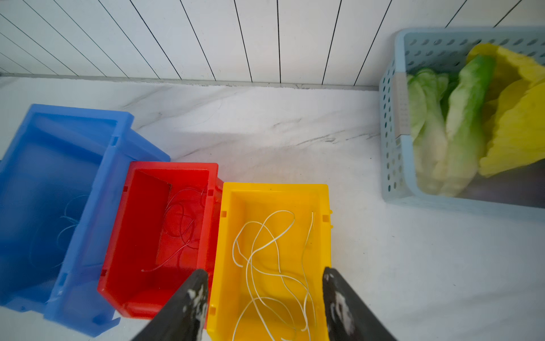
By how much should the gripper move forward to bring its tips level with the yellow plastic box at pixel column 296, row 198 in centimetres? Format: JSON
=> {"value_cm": 13.4}
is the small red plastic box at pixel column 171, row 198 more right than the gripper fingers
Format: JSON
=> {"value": false}
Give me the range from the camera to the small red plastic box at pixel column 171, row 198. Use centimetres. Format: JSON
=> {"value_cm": 30.8}
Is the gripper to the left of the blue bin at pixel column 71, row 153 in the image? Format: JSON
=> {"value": false}
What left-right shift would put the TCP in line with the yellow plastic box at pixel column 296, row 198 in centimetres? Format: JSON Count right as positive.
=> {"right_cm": 3.7}
